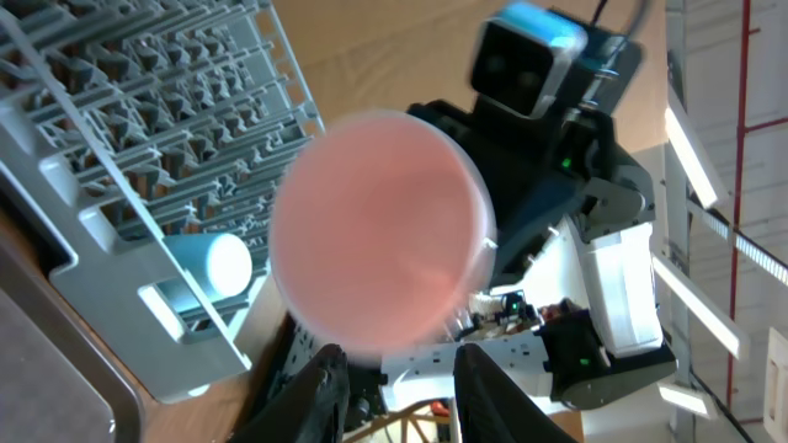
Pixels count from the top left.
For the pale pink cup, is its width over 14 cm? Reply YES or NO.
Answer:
NO.
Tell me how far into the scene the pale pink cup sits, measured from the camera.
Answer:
11.5 cm.
